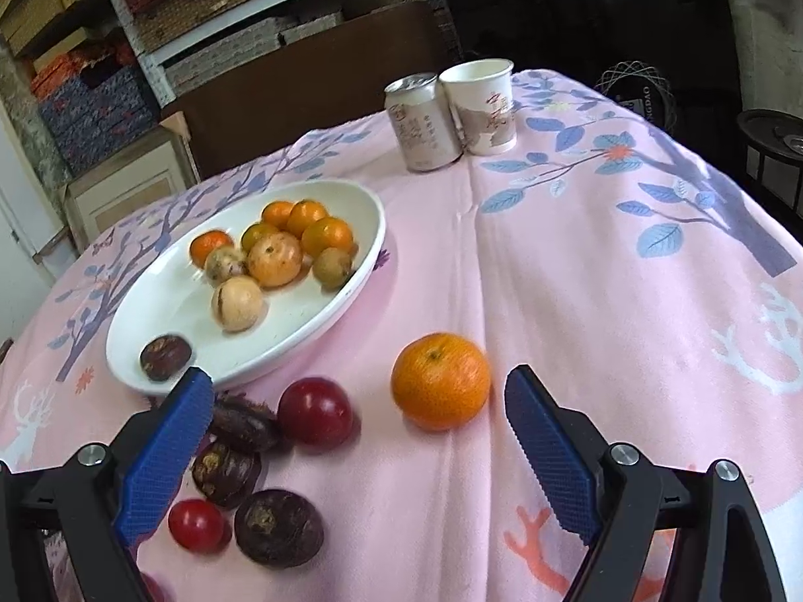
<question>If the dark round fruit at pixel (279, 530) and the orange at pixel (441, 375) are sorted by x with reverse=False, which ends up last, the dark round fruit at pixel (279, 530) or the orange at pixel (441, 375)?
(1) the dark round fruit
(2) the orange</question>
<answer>2</answer>
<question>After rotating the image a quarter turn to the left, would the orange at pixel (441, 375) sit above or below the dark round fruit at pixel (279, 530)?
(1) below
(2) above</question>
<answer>2</answer>
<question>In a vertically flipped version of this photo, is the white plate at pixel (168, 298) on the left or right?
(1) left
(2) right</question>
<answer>1</answer>
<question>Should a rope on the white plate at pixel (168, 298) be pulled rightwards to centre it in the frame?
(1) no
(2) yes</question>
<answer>2</answer>
